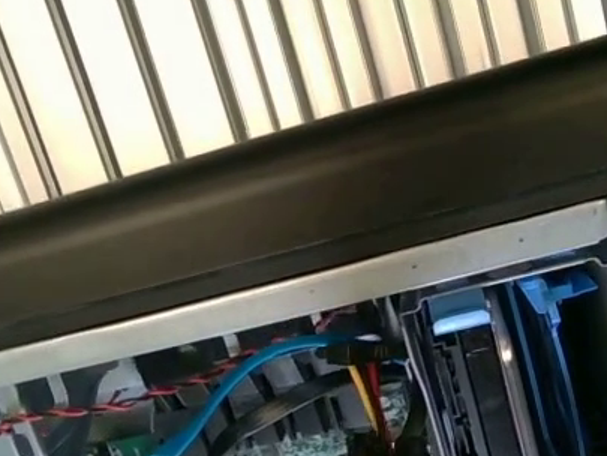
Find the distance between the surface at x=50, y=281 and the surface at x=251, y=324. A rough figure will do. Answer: Roughly 0.06 m.
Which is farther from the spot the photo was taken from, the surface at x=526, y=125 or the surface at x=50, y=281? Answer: the surface at x=50, y=281
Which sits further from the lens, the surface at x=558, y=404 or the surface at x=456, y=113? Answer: The surface at x=558, y=404 is deeper.
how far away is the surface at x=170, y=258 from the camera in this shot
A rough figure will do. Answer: I'd say 0.16 m.
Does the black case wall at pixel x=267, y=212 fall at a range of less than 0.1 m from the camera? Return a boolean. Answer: false
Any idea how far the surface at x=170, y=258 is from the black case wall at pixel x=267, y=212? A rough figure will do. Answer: It comes to 0.03 m.
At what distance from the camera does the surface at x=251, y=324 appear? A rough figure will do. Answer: Close to 0.17 m.
